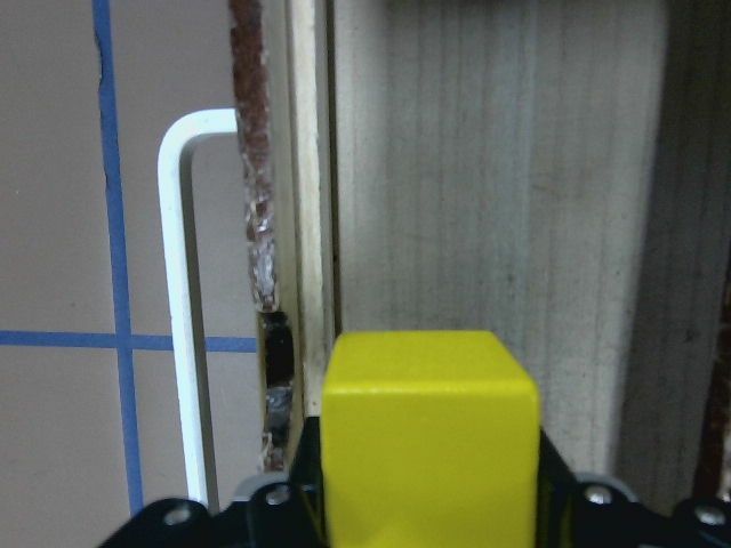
Q: the camera and the surface at 107,151 more than 400 millimeters apart?
A: No
Q: the camera and the surface at 707,122 more than 100 millimeters apart?
A: Yes
Q: the camera and the surface at 690,161 more than 400 millimeters apart?
A: No
